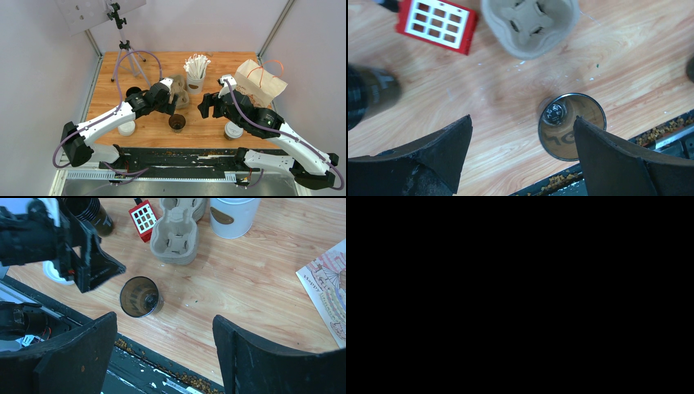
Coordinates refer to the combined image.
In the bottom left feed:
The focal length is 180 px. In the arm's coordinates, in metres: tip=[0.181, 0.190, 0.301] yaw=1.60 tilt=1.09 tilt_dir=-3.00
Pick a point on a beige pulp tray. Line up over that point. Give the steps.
Beige pulp tray: pixel (175, 235)
Going straight down, the gripper lands at: (195, 325)
Error right in the image ≈ -0.038 m
Error up in the image ≈ 0.219 m
Image right, in the arm's axes = (cos(yaw), sin(yaw)) = (cos(1.60), sin(1.60)) = (-0.029, 1.000)
Image up, in the arm's axes = (-sin(yaw), cos(yaw)) = (-1.000, -0.029)
Move = error right × image right + error up × image up = -0.038 × (-0.029, 1.000) + 0.219 × (-1.000, -0.029) = (-0.218, -0.044) m
Target = tip + move = (0.181, 0.190) + (-0.218, -0.044) = (-0.037, 0.146) m
Length of the move = √((-0.218)² + (-0.044)²) = 0.222 m
Already lined up (within 0.02 m)? 0.222 ≥ 0.02, so no
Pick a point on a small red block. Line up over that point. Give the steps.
Small red block: pixel (142, 214)
Going straight down, the gripper lands at: (195, 325)
Error right in the image ≈ -0.129 m
Error up in the image ≈ 0.298 m
Image right, in the arm's axes = (cos(yaw), sin(yaw)) = (cos(1.60), sin(1.60)) = (-0.029, 1.000)
Image up, in the arm's axes = (-sin(yaw), cos(yaw)) = (-1.000, -0.029)
Move = error right × image right + error up × image up = -0.129 × (-0.029, 1.000) + 0.298 × (-1.000, -0.029) = (-0.294, -0.138) m
Target = tip + move = (0.181, 0.190) + (-0.294, -0.138) = (-0.113, 0.052) m
Length of the move = √((-0.294)² + (-0.138)²) = 0.325 m
Already lined up (within 0.02 m)? 0.325 ≥ 0.02, so no
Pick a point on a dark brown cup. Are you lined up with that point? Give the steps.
Dark brown cup: pixel (139, 296)
Going straight down, the gripper lands at: (195, 325)
Error right in the image ≈ -0.137 m
Error up in the image ≈ 0.072 m
Image right, in the arm's axes = (cos(yaw), sin(yaw)) = (cos(1.60), sin(1.60)) = (-0.029, 1.000)
Image up, in the arm's axes = (-sin(yaw), cos(yaw)) = (-1.000, -0.029)
Move = error right × image right + error up × image up = -0.137 × (-0.029, 1.000) + 0.072 × (-1.000, -0.029) = (-0.068, -0.139) m
Target = tip + move = (0.181, 0.190) + (-0.068, -0.139) = (0.113, 0.051) m
Length of the move = √((-0.068)² + (-0.139)²) = 0.155 m
Lined up (within 0.02 m)? 0.155 ≥ 0.02, so no
